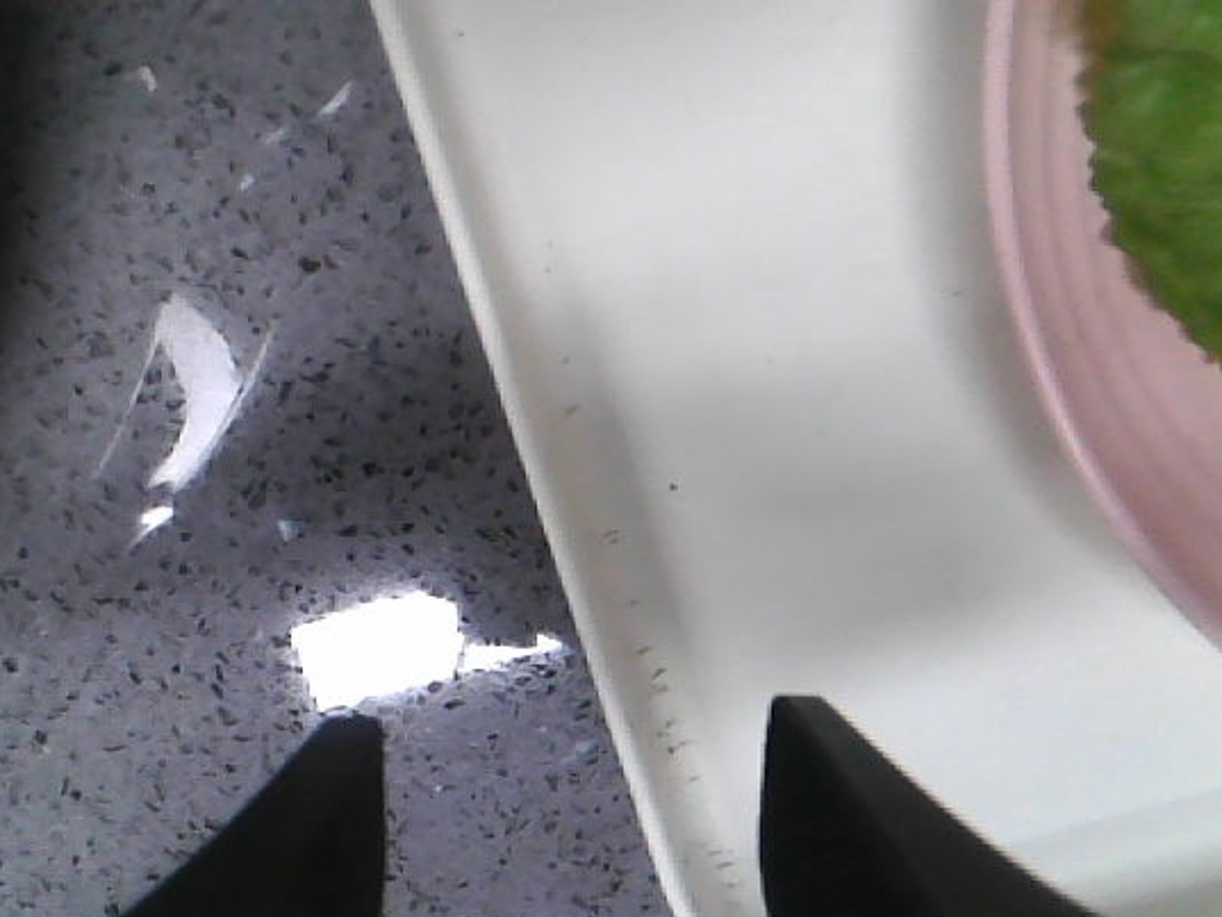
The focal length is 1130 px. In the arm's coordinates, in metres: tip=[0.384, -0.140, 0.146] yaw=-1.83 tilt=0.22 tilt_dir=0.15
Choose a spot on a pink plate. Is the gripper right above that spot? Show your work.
Pink plate: at (1202, 476)
Where the gripper would land: (588, 629)
Error right in the image: about 0.090 m
Error up in the image: about 0.026 m
Image right, in the arm's axes = (cos(yaw), sin(yaw)) = (cos(-1.83), sin(-1.83)) = (-0.256, -0.967)
Image up, in the arm's axes = (-sin(yaw), cos(yaw)) = (0.967, -0.256)
Move = error right * image right + error up * image up = 0.090 * (-0.256, -0.967) + 0.026 * (0.967, -0.256) = (0.002, -0.094) m
New position = tip + move = (0.384, -0.140) + (0.002, -0.094) = (0.386, -0.234) m
Length of the move = sqrt(0.002^2 + (-0.094)^2) = 0.094 m
Lined up (within 0.02 m)? 0.094 >= 0.02, so no
